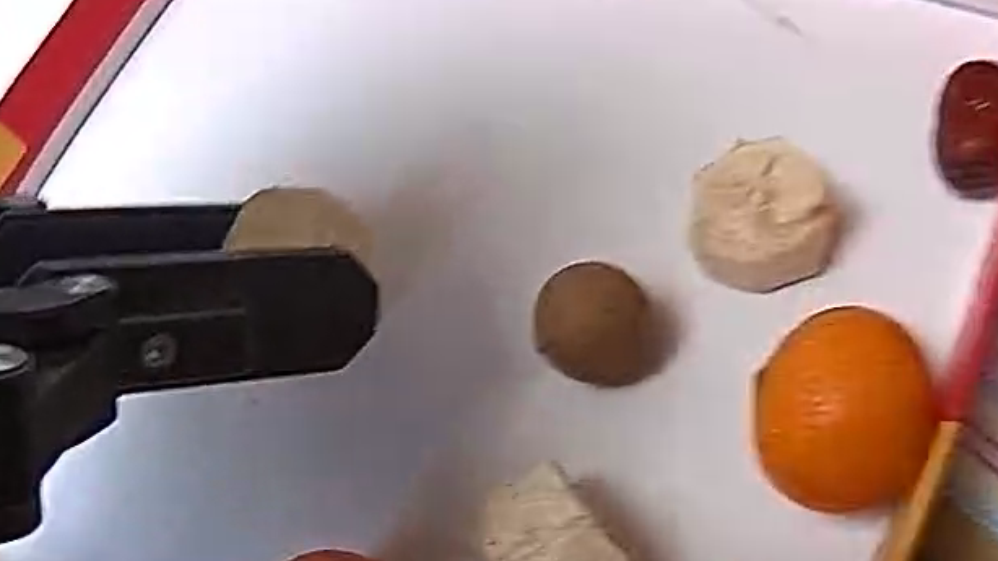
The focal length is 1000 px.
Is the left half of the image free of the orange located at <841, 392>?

yes

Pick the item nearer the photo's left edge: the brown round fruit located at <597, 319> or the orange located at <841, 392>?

the brown round fruit

